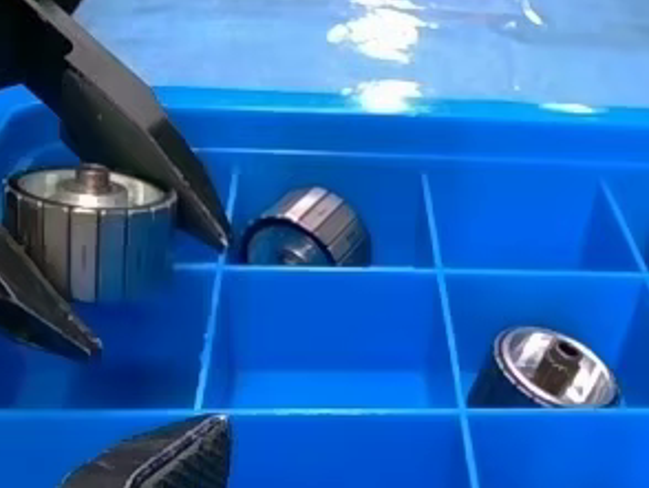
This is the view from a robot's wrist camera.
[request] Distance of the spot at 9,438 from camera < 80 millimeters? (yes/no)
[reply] No
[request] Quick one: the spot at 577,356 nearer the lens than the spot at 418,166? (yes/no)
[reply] Yes
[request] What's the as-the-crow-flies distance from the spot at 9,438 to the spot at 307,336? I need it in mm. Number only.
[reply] 75
